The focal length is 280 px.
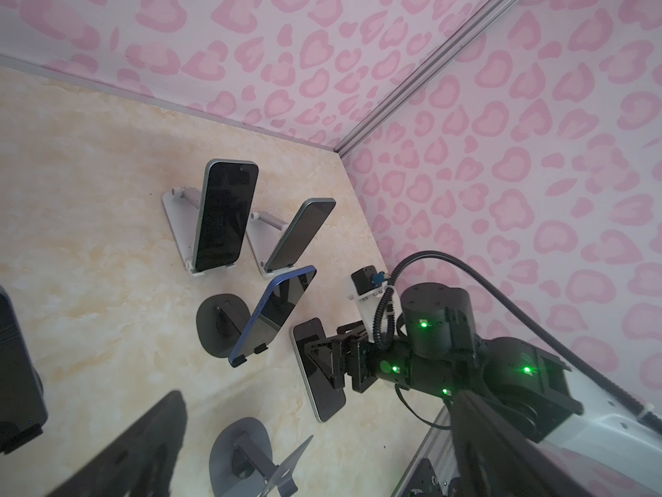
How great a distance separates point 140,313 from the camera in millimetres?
319

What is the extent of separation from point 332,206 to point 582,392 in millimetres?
339

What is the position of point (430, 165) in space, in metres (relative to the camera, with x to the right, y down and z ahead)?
(0.257, -0.203, 0.735)

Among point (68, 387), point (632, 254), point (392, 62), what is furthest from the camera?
point (392, 62)

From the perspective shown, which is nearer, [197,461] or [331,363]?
[197,461]

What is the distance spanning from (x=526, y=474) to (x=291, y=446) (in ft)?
1.300

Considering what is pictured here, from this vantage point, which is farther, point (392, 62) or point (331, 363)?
point (392, 62)

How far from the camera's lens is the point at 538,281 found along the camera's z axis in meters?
0.626

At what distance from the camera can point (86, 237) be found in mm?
309

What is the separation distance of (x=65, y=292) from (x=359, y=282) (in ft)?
1.102

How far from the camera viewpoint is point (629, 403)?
26.7 centimetres

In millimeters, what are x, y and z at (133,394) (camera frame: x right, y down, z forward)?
(-211, 145, 287)

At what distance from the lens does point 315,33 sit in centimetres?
49.9

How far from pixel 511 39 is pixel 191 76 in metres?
0.645

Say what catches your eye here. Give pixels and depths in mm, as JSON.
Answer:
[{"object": "blue-edged phone", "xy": [274, 314], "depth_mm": 322}, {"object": "dark stand", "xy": [210, 322], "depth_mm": 373}]

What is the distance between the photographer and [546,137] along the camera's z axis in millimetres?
584

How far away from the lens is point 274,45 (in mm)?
487

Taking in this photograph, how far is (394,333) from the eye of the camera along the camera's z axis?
0.382 m
